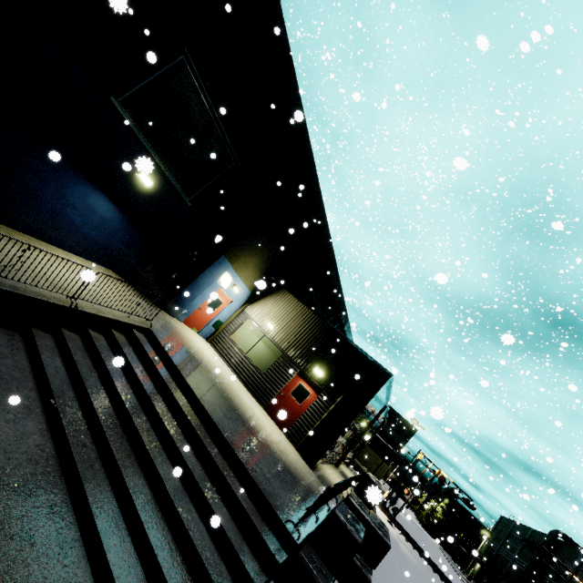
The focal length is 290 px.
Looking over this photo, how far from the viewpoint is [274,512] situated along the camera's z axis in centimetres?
566

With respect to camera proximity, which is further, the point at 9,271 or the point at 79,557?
the point at 9,271

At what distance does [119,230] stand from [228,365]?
812 cm

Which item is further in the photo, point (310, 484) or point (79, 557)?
point (310, 484)

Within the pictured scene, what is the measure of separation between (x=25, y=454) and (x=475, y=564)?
8983 centimetres

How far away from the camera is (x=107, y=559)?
3.76 meters

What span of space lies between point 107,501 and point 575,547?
64967 mm

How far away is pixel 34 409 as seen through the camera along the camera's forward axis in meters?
5.02

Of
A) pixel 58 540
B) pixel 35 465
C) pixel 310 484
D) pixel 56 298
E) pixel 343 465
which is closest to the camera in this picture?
pixel 58 540

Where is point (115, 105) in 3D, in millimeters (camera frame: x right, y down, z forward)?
(-4885, -5162, 8078)

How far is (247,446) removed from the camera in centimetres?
734

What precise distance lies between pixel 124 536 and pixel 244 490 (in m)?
2.33

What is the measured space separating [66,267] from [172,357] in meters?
4.00

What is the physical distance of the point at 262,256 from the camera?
15258 millimetres

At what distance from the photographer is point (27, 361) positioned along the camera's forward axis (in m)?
5.82

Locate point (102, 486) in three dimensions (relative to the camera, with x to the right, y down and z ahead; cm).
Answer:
(-297, 307, 457)

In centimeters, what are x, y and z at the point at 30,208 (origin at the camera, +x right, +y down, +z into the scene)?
(-722, -231, 806)

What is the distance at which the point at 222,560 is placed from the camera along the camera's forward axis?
184 inches

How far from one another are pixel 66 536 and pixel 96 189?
28.3 feet

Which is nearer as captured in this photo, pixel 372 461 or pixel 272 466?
pixel 272 466

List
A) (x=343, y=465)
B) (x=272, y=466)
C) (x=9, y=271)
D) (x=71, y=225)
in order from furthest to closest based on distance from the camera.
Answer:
(x=343, y=465)
(x=71, y=225)
(x=272, y=466)
(x=9, y=271)

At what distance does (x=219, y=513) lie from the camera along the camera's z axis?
5141 millimetres

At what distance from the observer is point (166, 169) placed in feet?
32.8
